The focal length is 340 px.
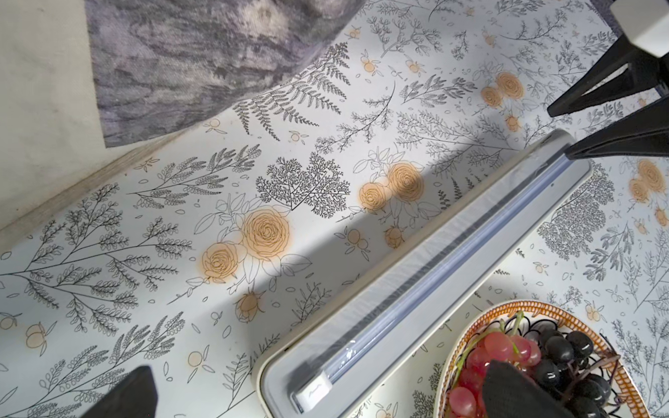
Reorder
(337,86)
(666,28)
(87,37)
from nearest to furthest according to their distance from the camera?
(87,37) < (666,28) < (337,86)

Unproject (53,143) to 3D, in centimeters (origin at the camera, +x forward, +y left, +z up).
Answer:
(17.5, 15.3, 3.4)

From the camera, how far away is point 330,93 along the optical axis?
343 mm

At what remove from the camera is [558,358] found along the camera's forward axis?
282mm

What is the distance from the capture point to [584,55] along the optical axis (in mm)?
508

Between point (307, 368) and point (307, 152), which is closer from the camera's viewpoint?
point (307, 368)

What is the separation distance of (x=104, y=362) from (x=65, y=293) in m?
0.05

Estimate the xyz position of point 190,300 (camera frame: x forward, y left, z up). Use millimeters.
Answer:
(249, 106, -62)

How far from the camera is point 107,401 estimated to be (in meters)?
0.08

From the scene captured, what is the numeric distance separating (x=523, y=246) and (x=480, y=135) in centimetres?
12.1

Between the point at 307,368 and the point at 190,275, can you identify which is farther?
the point at 190,275

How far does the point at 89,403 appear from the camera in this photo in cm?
21.4

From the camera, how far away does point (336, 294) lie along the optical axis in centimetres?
28.4

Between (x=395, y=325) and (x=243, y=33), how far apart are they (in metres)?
0.19

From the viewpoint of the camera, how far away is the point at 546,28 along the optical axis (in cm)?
50.0

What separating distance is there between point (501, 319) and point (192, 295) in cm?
24.6

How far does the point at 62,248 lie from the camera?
23.2 cm

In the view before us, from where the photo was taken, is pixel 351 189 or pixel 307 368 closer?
pixel 307 368

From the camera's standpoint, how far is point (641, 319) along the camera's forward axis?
381 millimetres

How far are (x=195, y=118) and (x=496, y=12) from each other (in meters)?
0.46

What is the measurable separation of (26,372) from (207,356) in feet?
0.35

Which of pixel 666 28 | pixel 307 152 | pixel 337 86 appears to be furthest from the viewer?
pixel 337 86

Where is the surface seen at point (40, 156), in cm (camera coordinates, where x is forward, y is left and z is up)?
(18.1, 16.6, 2.8)
